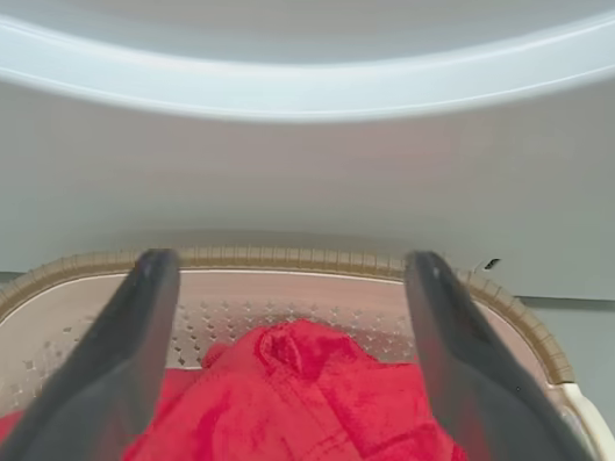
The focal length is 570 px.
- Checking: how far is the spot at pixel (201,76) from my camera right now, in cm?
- 21.3 cm
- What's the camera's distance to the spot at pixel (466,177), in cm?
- 26.3 cm
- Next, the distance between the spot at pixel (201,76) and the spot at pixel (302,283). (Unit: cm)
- 12.5 cm
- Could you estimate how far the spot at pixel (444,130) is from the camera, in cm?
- 22.5 cm
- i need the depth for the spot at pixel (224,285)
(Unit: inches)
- 11.7 in
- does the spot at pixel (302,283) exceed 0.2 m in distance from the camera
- yes
